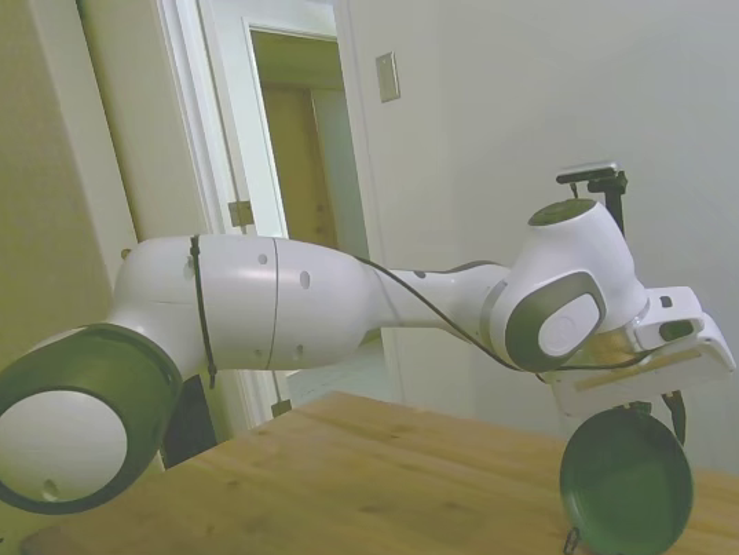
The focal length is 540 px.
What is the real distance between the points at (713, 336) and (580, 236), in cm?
18.4
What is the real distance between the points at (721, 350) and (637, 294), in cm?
10.9
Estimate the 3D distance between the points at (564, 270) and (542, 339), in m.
0.069
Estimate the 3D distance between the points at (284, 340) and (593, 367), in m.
0.366
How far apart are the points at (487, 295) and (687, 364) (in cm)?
23.8
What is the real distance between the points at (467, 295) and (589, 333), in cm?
13.2
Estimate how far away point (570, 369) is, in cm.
62.6
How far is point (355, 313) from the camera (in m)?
0.442
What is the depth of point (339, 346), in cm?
44.0
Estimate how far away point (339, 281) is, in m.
0.428
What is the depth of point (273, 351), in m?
0.415
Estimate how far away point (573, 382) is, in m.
0.638
